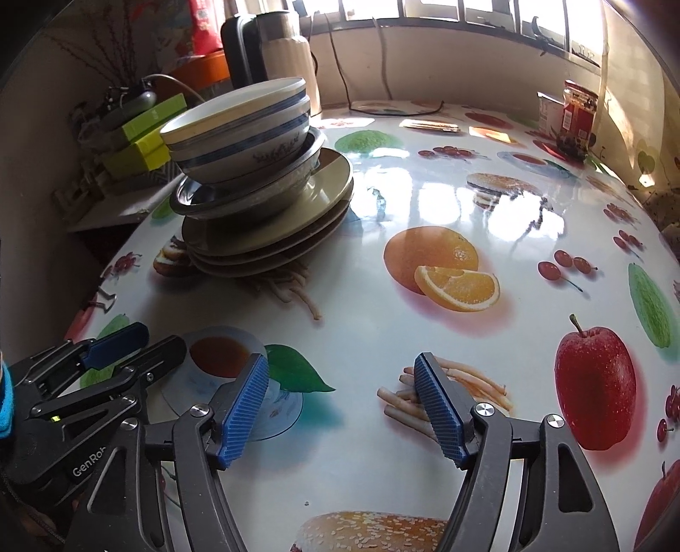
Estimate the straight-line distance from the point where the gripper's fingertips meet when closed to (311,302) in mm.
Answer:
43

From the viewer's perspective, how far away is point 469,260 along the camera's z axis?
0.519 feet

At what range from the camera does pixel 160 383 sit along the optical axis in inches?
5.28

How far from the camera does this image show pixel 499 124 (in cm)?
34.7

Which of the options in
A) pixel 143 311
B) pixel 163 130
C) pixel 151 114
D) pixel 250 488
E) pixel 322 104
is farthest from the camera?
pixel 322 104

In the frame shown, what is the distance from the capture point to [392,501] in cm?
8.4

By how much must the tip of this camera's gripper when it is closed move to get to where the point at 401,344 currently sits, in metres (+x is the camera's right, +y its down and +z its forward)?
(0.031, -0.007, 0.002)

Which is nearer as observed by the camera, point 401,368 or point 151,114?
point 401,368

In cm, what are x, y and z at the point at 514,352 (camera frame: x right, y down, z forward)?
(9.4, 3.5, 11.5)

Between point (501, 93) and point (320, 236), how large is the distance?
617 mm

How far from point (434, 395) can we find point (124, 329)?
0.194 m

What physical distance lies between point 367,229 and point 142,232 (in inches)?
11.36

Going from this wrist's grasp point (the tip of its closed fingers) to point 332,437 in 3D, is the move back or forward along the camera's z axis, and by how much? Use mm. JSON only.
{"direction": "back", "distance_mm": 22}

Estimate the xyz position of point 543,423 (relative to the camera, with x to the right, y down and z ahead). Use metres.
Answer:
(0.070, 0.046, 0.060)

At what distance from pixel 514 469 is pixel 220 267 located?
0.210 metres

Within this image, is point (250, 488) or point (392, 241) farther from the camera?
point (392, 241)

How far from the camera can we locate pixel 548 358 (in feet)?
0.354

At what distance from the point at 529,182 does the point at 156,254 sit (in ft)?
1.337

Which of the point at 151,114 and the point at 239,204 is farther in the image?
the point at 151,114

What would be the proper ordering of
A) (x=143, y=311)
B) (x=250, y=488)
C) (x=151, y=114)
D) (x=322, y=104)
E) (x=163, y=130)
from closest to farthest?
(x=250, y=488) < (x=163, y=130) < (x=143, y=311) < (x=151, y=114) < (x=322, y=104)

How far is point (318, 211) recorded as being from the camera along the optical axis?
156mm

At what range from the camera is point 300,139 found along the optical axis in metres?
0.155

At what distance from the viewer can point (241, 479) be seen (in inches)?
3.77

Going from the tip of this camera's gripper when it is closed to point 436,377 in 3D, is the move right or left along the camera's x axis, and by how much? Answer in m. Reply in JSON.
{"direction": "right", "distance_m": 0.037}

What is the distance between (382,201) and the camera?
21.0 cm

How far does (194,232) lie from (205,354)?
0.097 m

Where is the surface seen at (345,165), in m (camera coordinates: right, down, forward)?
(0.005, -0.097, 0.190)
